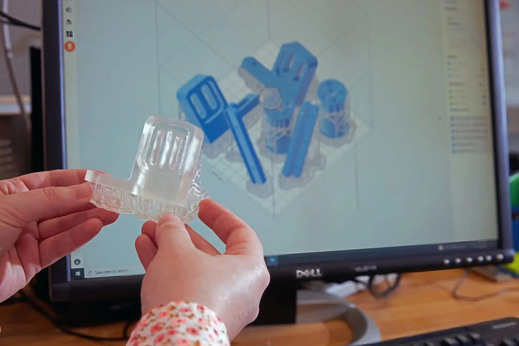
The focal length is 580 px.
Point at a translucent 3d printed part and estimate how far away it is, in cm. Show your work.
Pixel: (157, 174)
Edges: (110, 210), (203, 137)
Size in the image = √((203 - 110)² + (210 - 137)²) = 118 px
True size ≈ 7.5 cm
Distance = focal length · true size / size in the image = 580 · 7.5 / 118 = 36.9 cm
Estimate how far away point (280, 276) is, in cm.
45.0
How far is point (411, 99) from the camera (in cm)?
48.7
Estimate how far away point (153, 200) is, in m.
0.365
